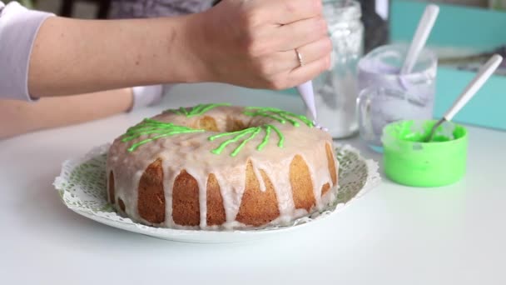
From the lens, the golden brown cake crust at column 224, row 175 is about 1028 mm away.
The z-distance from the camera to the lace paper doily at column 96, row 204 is 1095 mm.
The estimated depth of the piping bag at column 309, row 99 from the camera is 1158 mm.
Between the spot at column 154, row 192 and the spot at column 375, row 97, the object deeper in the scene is the spot at column 375, row 97.
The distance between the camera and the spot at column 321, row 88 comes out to 1306 mm.
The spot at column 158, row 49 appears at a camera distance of 1105 mm.
